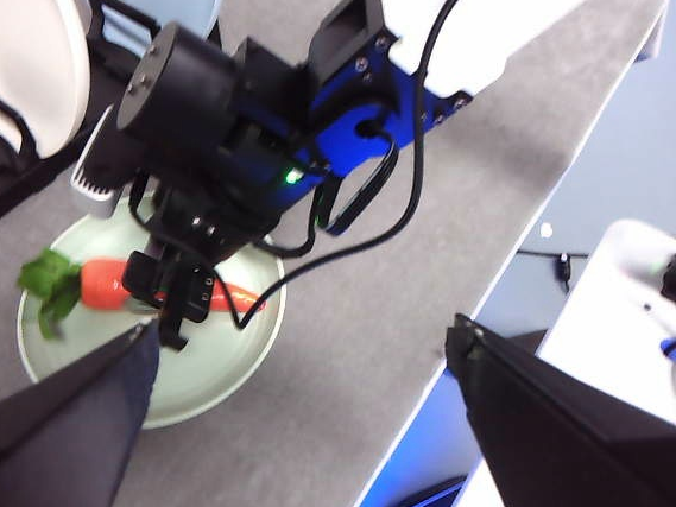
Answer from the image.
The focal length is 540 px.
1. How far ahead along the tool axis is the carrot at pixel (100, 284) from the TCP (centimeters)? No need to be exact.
That'd be 26 centimeters.
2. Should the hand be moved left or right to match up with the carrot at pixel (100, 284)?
For the carrot at pixel (100, 284), it's left.
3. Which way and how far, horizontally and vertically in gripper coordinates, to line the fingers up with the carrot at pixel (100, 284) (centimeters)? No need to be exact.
The gripper should go 16 centimeters to the left and 12 centimeters down.
